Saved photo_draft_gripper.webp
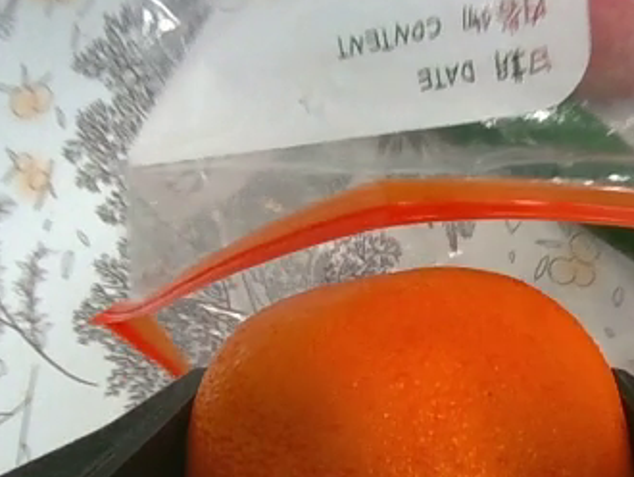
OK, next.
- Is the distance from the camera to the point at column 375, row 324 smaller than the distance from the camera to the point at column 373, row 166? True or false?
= True
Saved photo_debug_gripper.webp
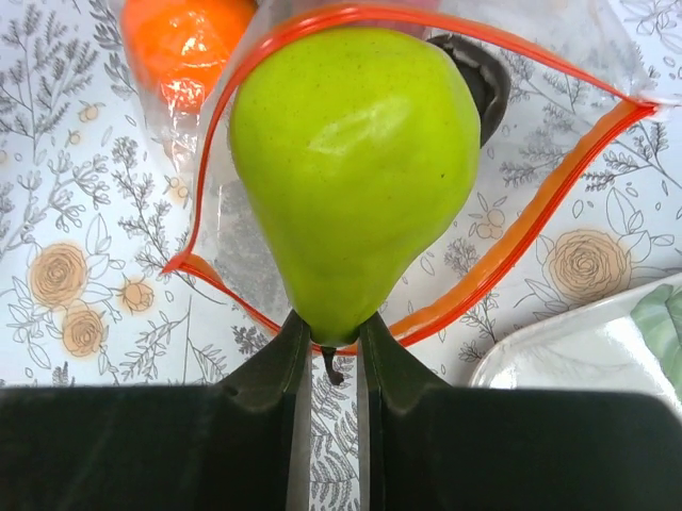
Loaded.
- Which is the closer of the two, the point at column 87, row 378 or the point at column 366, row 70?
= point at column 366, row 70
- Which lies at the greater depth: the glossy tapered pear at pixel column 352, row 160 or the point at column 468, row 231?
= point at column 468, row 231
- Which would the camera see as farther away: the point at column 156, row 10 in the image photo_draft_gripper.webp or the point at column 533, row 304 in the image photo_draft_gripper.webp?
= point at column 156, row 10 in the image photo_draft_gripper.webp
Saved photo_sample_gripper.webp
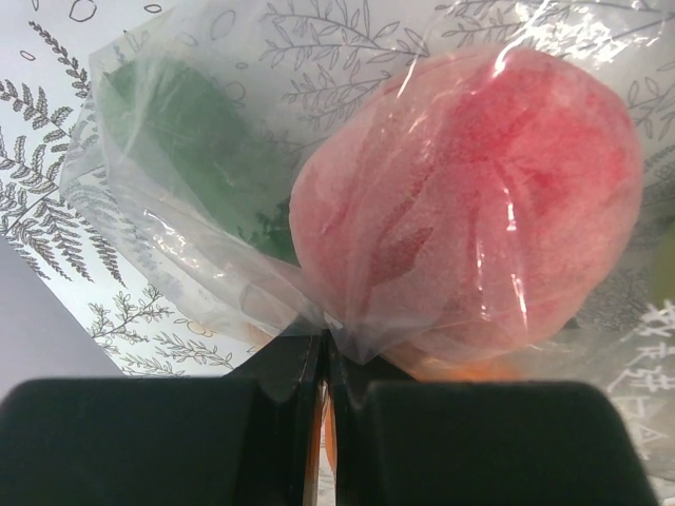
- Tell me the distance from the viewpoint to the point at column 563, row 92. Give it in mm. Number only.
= 89
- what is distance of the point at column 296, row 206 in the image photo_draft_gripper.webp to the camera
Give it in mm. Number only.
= 241
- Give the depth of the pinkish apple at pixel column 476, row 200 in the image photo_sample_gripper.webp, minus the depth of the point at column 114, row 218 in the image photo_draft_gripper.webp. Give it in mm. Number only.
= -164
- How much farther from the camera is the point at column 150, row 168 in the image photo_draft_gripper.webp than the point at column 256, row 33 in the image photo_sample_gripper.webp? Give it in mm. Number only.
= 139
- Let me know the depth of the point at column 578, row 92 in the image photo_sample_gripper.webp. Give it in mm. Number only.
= 90
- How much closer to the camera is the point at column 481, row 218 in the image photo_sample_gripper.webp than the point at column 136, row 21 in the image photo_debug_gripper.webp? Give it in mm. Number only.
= 108
